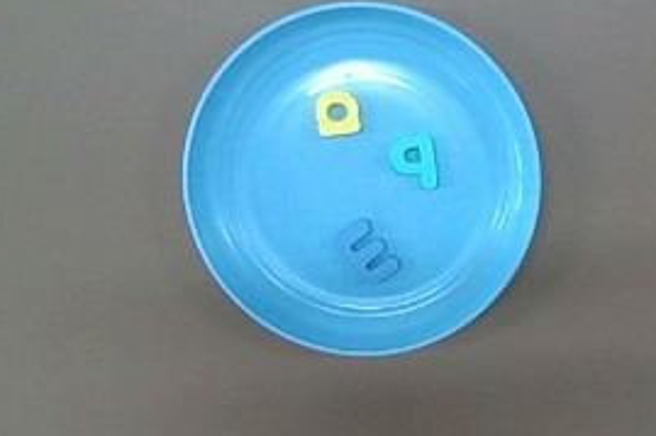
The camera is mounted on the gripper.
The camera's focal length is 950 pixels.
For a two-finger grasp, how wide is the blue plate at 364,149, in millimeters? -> 197 mm
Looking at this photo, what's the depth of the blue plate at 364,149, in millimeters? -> 539 mm
